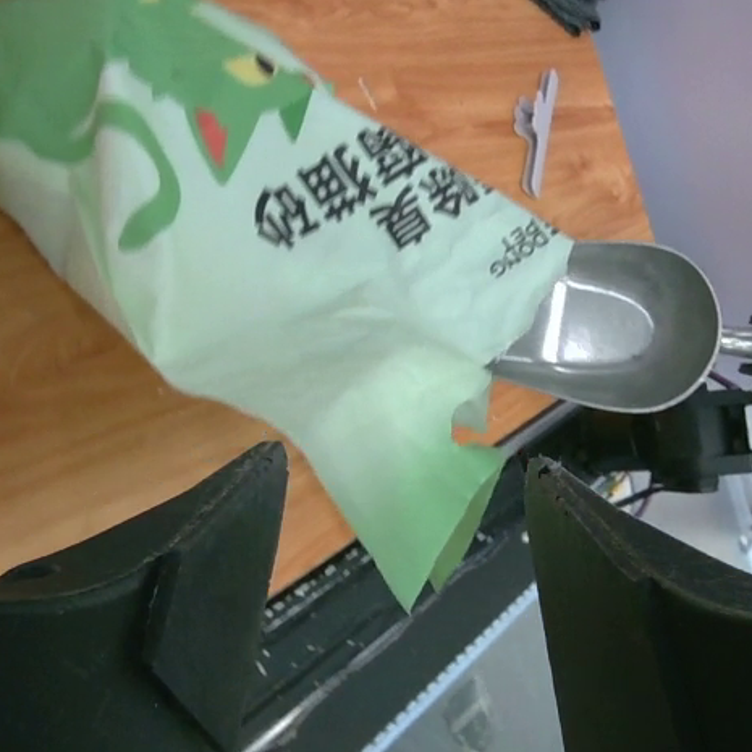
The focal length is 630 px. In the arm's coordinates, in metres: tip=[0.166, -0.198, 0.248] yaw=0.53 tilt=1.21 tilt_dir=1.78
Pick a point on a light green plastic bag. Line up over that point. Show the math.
Light green plastic bag: pixel (304, 269)
Going straight down, the gripper lands at: (117, 493)
Offset right in the image ≈ 0.028 m
Offset up in the image ≈ 0.090 m
Image right, in the arm's axes = (cos(yaw), sin(yaw)) = (cos(0.53), sin(0.53)) = (0.863, 0.506)
Image up, in the arm's axes = (-sin(yaw), cos(yaw)) = (-0.506, 0.863)
Move = offset right · image right + offset up · image up = 0.028 · (0.863, 0.506) + 0.090 · (-0.506, 0.863) = (-0.021, 0.092) m
Goal = tip + move = (0.166, -0.198) + (-0.021, 0.092) = (0.145, -0.106) m
Length of the move = √((-0.021)² + 0.092²) = 0.094 m
Already lined up (within 0.02 m)? 0.094 ≥ 0.02, so no
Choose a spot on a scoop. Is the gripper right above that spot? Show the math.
Scoop: pixel (625, 333)
Going straight down, the gripper lands at: (117, 493)
Offset right in the image ≈ 0.183 m
Offset up in the image ≈ 0.084 m
Image right, in the arm's axes = (cos(yaw), sin(yaw)) = (cos(0.53), sin(0.53)) = (0.863, 0.506)
Image up, in the arm's axes = (-sin(yaw), cos(yaw)) = (-0.506, 0.863)
Move = offset right · image right + offset up · image up = 0.183 · (0.863, 0.506) + 0.084 · (-0.506, 0.863) = (0.115, 0.165) m
Goal = tip + move = (0.166, -0.198) + (0.115, 0.165) = (0.281, -0.033) m
Length of the move = √(0.115² + 0.165²) = 0.201 m
Lined up (within 0.02 m)? 0.201 ≥ 0.02, so no
